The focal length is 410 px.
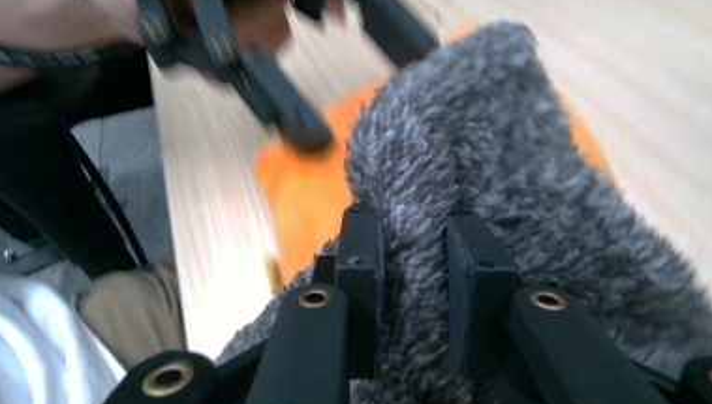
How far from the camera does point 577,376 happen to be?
0.05 metres

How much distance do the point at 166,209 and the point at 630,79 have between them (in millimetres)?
1257

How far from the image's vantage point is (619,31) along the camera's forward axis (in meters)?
0.31

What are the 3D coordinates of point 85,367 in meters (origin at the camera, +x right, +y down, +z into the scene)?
(-0.184, 0.112, 0.280)

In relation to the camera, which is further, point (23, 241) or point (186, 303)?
point (23, 241)

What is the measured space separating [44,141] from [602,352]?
1.443ft

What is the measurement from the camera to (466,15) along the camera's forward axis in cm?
36.4

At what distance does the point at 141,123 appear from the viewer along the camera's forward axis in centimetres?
157.2

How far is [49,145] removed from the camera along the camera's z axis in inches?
14.41

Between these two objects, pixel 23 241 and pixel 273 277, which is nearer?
pixel 273 277

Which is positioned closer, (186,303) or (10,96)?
(186,303)

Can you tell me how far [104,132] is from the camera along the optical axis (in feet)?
5.20

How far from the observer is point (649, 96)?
0.26 metres

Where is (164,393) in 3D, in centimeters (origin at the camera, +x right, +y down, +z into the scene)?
(-2.5, 2.5, 5.3)

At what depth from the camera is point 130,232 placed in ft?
1.59

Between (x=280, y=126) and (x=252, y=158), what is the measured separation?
6.61 inches

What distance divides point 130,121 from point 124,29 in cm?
158.0
